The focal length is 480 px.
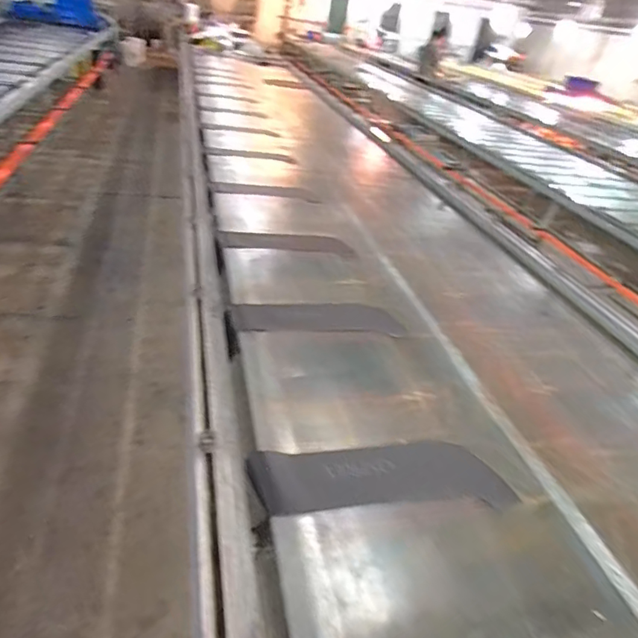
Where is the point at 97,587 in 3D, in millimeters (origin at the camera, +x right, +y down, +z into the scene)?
(-668, 808, 1438)

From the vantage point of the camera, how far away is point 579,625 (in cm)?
79.4

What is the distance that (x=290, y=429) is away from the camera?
1.047 metres

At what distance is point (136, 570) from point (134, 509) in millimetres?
195

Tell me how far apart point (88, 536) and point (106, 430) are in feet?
1.749

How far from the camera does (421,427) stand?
3.612 feet

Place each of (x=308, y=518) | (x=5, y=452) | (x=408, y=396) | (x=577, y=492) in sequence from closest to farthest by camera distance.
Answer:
(x=308, y=518) → (x=577, y=492) → (x=408, y=396) → (x=5, y=452)

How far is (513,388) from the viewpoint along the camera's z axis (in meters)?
1.251

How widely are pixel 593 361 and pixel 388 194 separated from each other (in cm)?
131.7

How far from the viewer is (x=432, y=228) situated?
6.931ft

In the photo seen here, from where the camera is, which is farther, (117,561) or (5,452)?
(5,452)

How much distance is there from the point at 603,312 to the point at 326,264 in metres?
0.978

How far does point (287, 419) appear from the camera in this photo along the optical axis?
107.1cm

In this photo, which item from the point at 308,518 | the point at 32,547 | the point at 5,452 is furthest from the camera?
the point at 5,452

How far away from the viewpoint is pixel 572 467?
1.045 m

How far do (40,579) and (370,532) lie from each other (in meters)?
1.109

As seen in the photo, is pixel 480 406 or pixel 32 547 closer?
pixel 480 406

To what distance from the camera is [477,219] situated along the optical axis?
2294 mm

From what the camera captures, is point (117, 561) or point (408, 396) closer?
point (408, 396)

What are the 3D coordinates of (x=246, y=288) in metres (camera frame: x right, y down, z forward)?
(-0.222, -0.093, 1.457)

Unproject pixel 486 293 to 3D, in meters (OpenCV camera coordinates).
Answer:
(0.586, -0.088, 1.670)

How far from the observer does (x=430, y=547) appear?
0.898 metres

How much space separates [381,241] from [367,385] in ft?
3.218
